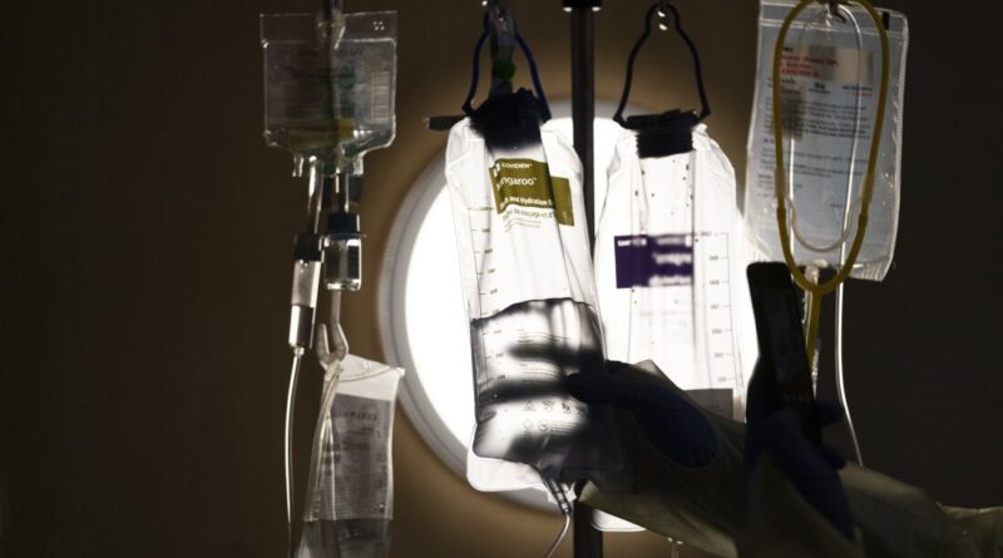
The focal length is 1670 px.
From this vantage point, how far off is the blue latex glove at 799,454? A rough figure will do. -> Somewhere near 1.2 meters.
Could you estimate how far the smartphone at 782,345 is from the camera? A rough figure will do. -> Approximately 1.2 meters.
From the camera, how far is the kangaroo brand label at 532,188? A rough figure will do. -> It's roughly 1.3 meters from the lens.
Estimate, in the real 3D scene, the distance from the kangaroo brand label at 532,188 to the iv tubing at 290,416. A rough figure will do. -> Looks like 0.3 meters.
